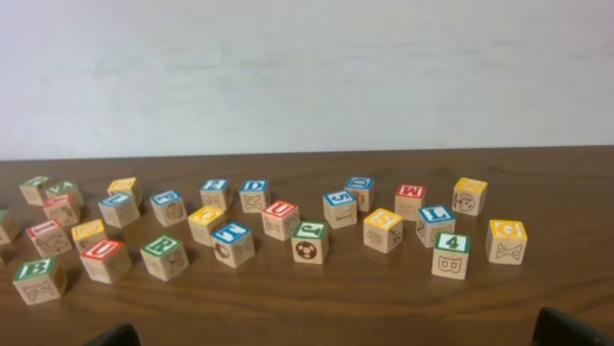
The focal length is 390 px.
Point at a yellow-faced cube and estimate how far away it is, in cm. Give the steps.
Pixel: (469, 190)
Edge pixels: (465, 213), (472, 180)
Span in the image = √((472 - 465)² + (213 - 180)²) = 34 px
True span ≈ 3.8 cm
Distance = focal length × true span / span in the image = 390 × 3.8 / 34 = 43.6 cm
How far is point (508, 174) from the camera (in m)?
0.520
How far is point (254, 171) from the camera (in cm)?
57.8
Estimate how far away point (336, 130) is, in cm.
60.5
